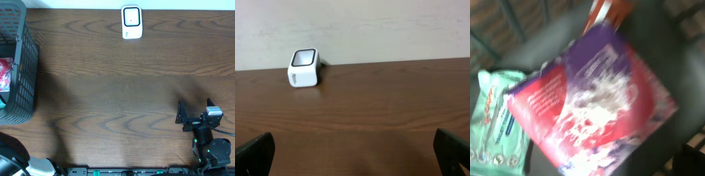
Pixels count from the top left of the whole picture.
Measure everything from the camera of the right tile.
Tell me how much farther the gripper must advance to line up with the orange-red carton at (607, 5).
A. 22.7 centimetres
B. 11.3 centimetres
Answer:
A. 22.7 centimetres
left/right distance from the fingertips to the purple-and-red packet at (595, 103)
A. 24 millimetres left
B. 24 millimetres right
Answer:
B. 24 millimetres right
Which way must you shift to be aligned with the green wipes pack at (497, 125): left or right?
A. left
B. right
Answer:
A. left
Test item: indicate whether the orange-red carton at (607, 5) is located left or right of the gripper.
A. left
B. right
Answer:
B. right
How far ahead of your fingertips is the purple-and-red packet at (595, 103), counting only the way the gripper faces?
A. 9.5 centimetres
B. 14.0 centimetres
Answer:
A. 9.5 centimetres
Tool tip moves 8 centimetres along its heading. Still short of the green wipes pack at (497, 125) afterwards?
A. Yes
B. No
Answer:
A. Yes
